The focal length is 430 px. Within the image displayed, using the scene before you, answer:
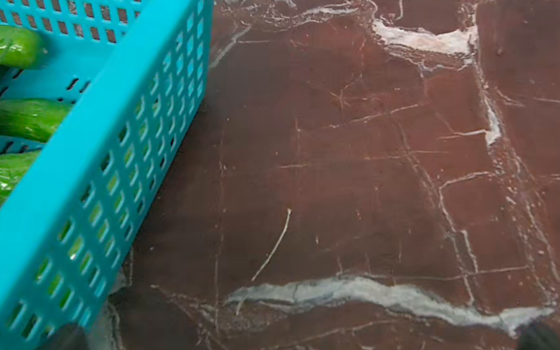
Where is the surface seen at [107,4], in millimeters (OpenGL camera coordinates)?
(-99, 91, -240)

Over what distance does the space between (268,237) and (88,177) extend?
0.100 metres

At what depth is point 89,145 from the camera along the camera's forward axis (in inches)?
4.68

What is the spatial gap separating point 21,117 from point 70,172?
0.136 meters

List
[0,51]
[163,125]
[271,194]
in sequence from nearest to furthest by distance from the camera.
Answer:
[163,125], [271,194], [0,51]

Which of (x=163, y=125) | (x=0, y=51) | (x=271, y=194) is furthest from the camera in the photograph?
(x=0, y=51)

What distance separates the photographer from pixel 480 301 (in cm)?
18.5

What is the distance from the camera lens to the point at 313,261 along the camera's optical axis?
0.197 metres

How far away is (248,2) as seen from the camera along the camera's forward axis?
0.289 m

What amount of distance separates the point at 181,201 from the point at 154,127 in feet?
0.169

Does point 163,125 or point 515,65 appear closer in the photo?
point 163,125

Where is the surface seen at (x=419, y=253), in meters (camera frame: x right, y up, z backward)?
(0.061, -0.031, -0.196)

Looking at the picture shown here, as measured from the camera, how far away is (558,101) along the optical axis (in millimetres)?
232

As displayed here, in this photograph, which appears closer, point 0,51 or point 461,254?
point 461,254

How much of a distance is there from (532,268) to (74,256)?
17.7 centimetres

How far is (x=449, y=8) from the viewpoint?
27.5 cm

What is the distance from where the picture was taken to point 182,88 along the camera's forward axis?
19.4 cm

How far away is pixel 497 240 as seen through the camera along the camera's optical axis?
7.73 inches

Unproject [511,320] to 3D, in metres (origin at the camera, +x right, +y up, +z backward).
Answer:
(0.093, -0.053, -0.180)

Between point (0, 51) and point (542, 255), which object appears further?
point (0, 51)

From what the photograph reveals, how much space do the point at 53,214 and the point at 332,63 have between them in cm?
18.3

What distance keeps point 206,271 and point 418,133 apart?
123mm

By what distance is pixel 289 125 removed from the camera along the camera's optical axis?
0.234 m
